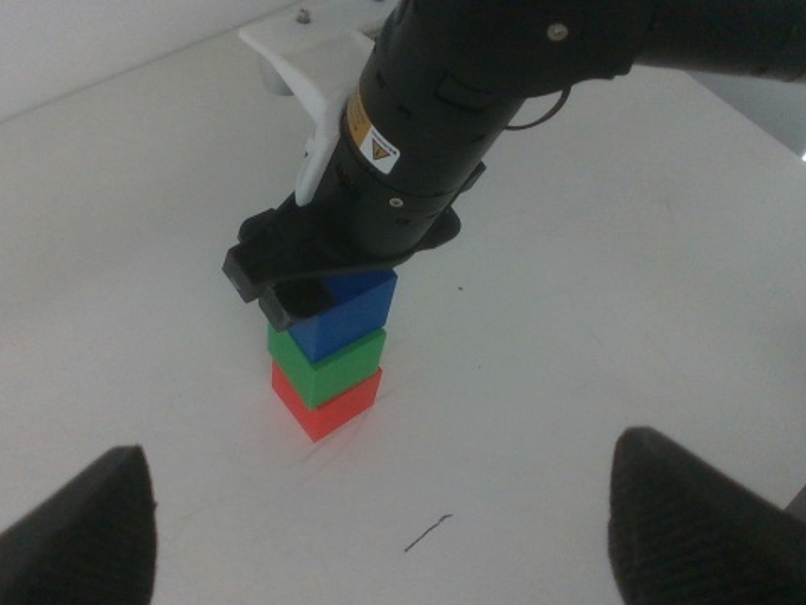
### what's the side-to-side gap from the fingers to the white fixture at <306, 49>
left: 2.6 cm

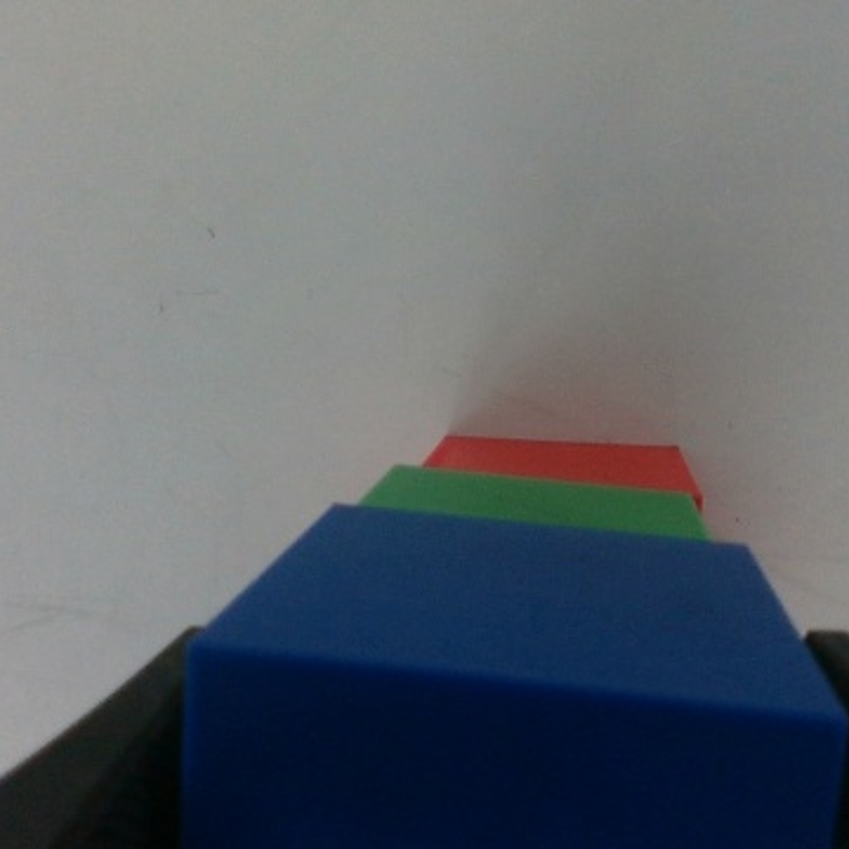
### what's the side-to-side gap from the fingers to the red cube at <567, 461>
right: 1.6 cm

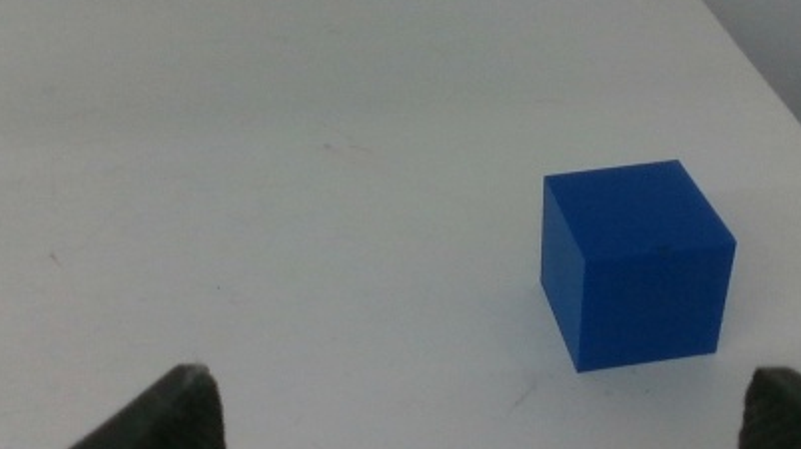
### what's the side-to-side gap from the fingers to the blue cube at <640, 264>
right: 5.8 cm

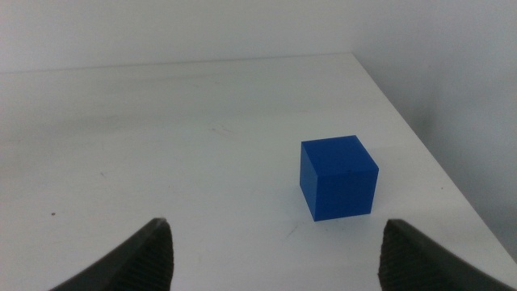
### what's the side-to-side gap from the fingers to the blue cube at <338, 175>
right: 5.5 cm

